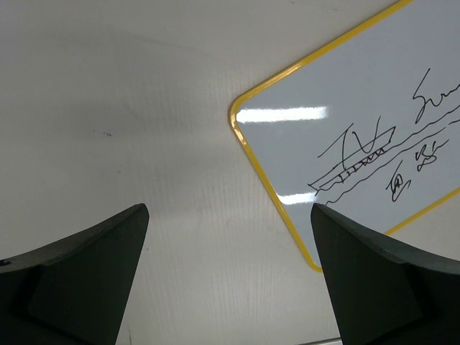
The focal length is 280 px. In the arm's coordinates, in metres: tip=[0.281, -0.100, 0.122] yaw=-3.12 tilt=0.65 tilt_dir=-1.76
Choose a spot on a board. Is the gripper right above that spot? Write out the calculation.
Board: at (348, 131)
Going straight down, the gripper lands at: (211, 164)
Gap right in the image ≈ 0.134 m
Gap up in the image ≈ 0.029 m
Image right, in the arm's axes = (cos(yaw), sin(yaw)) = (cos(-3.12), sin(-3.12)) = (-1.000, -0.022)
Image up, in the arm's axes = (-sin(yaw), cos(yaw)) = (0.022, -1.000)
Move = gap right · image right + gap up · image up = 0.134 · (-1.000, -0.022) + 0.029 · (0.022, -1.000) = (-0.133, -0.032) m
Goal = tip + move = (0.281, -0.100) + (-0.133, -0.032) = (0.148, -0.132) m
Distance to move = √((-0.133)² + (-0.032)²) = 0.137 m
Lined up (within 0.02 m)? 0.137 ≥ 0.02, so no
